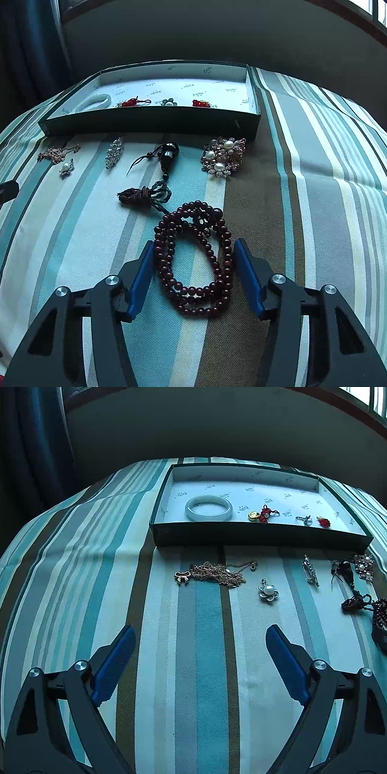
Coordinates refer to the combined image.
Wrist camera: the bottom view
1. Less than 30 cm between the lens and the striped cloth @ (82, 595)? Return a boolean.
True
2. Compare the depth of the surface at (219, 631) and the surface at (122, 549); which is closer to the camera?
surface at (219, 631)
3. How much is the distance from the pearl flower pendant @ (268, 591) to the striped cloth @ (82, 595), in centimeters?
20.1
